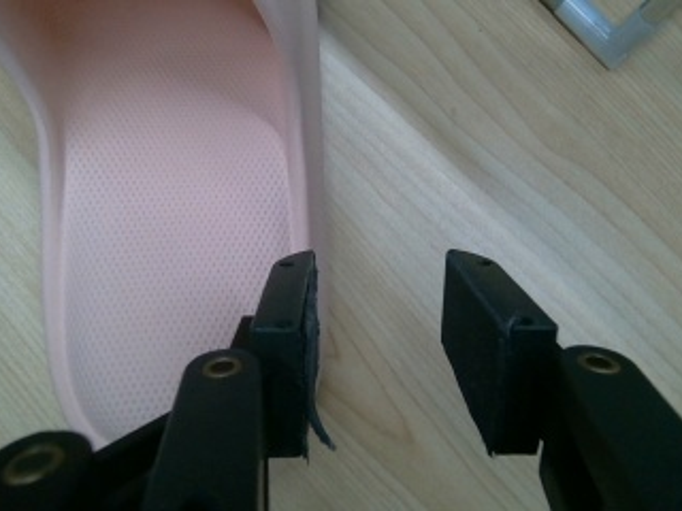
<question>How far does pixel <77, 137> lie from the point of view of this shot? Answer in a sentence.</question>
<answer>From where the picture was taken, pixel <77, 137> is about 5.8 inches away.</answer>
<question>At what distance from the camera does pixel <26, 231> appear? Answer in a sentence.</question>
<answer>The depth of pixel <26, 231> is 6.6 inches.</answer>
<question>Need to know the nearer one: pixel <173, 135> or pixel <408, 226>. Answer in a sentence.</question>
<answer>Comparing pixel <173, 135> with pixel <408, 226>, the nearer to the camera is pixel <173, 135>.</answer>
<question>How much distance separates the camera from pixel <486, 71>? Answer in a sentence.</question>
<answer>The depth of pixel <486, 71> is 7.7 inches.</answer>
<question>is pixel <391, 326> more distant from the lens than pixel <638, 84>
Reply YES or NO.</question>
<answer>NO.</answer>
